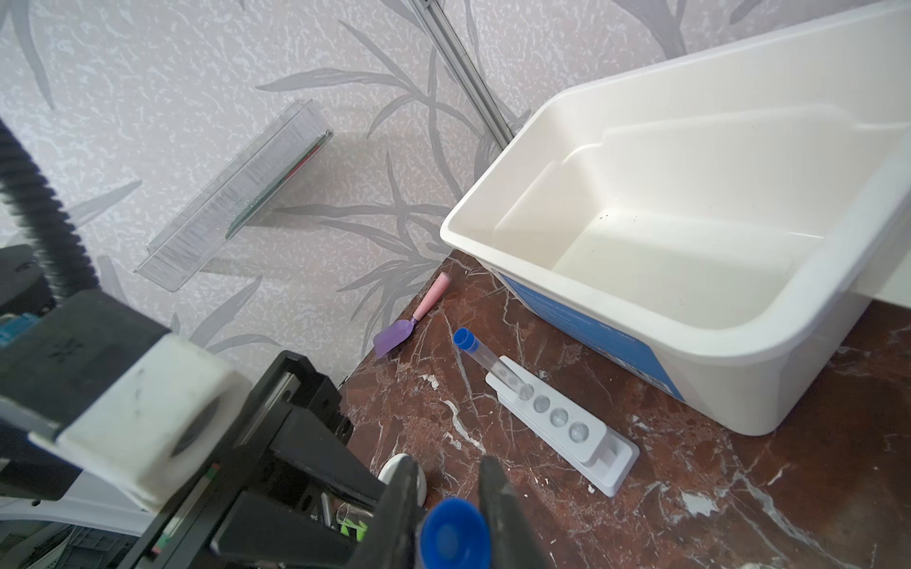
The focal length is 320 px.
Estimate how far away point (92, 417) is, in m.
0.074
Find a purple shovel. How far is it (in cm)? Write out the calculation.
Position in the image: (400, 328)
Edges: (374, 352), (450, 280)
Apparent size = sqrt((450 - 374)^2 + (352 - 280)^2) = 105 px
Physical size ≈ 19.9 cm
Depth = focal length * physical size / apparent size = 320 * 19.9 / 105 = 60.6 cm
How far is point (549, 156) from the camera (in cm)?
42.6
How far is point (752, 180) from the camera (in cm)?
29.6
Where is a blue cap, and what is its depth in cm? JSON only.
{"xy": [453, 542], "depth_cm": 7.0}
